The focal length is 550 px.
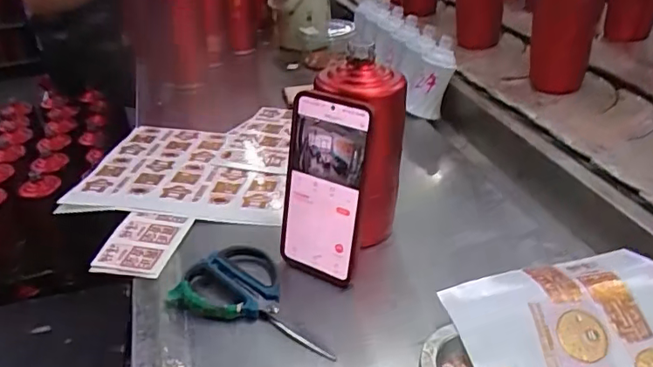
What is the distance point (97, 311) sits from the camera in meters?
1.011

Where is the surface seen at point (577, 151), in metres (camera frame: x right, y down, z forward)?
(0.306, -0.039, 0.667)

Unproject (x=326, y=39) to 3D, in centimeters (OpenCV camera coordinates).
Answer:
(0.1, -29.0, 110.7)

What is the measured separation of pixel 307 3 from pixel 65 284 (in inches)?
30.13

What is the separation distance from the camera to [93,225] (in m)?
1.035

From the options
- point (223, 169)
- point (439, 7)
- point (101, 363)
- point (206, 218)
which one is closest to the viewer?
point (206, 218)

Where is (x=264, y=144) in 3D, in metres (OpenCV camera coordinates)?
(-0.088, -0.055, 0.775)

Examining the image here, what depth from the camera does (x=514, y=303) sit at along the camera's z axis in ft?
1.475

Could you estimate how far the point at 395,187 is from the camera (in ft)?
1.764

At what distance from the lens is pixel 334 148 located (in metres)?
0.478

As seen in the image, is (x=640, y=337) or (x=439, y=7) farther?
(x=439, y=7)

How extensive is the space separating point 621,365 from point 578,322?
0.041 metres

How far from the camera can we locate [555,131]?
2.362 ft

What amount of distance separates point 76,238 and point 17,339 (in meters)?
0.203

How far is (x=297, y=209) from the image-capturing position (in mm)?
515

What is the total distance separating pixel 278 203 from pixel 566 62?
51.1 centimetres

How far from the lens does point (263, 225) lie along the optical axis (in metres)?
0.602

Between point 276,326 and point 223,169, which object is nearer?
point 276,326

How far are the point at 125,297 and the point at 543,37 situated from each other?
84.9cm

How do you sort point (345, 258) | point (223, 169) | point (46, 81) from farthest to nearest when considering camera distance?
point (46, 81) > point (223, 169) > point (345, 258)

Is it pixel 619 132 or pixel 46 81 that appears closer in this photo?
pixel 619 132

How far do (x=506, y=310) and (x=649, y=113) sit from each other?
0.475 m

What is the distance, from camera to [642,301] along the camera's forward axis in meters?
0.456
